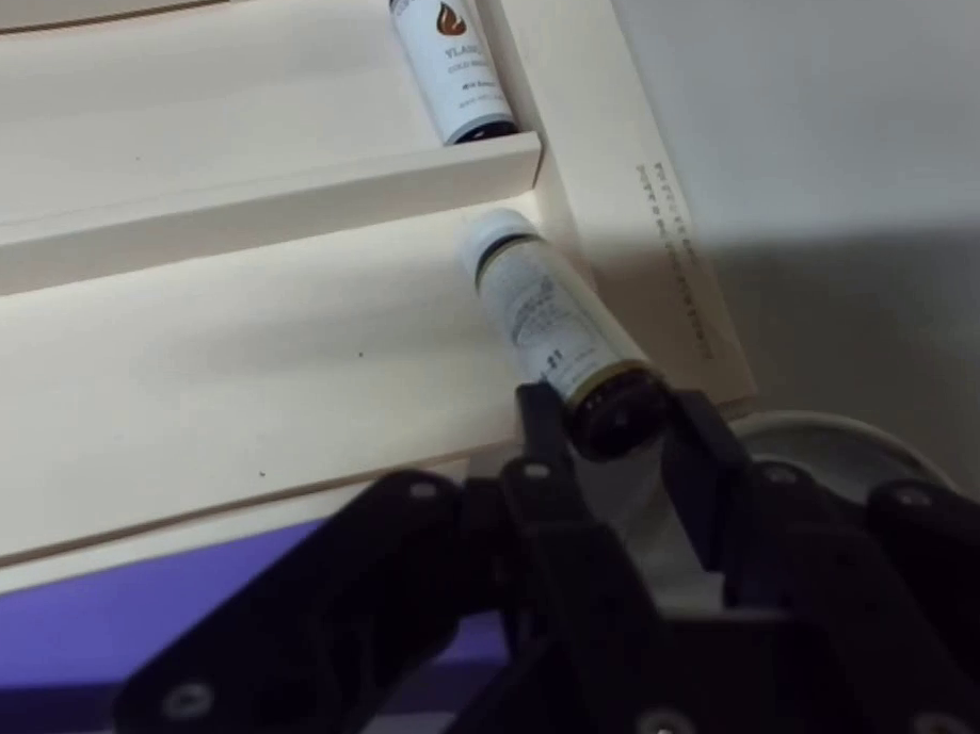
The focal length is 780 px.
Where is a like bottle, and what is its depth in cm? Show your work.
Location: (451, 56)
Edge pixels: (408, 66), (481, 36)
Size in pixels = √((481 - 408)² + (66 - 36)²) = 79 px
Actual size ≈ 2.5 cm
Distance = focal length · actual size / size in pixels = 780 · 2.5 / 79 = 24.7 cm
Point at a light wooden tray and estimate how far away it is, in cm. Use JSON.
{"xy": [630, 107], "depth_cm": 23.9}
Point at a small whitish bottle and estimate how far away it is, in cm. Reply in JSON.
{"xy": [556, 313], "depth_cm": 18.3}
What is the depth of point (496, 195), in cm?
25.0
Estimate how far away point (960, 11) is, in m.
0.301
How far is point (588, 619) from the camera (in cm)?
8.6
